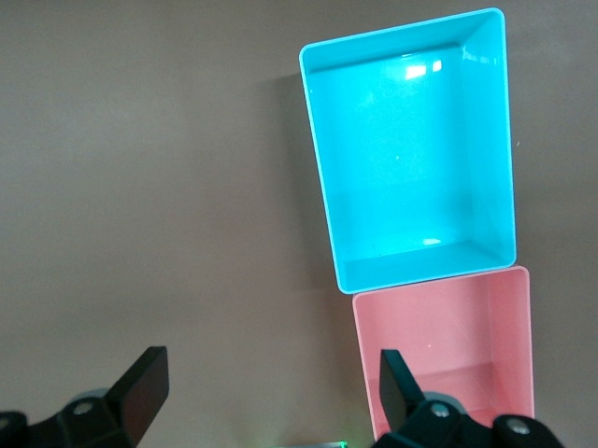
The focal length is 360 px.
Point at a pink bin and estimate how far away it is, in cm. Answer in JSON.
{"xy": [460, 330], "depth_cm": 60.8}
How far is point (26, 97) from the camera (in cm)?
53.4
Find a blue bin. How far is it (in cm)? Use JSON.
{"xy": [407, 102], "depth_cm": 52.6}
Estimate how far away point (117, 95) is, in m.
0.53
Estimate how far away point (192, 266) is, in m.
0.59
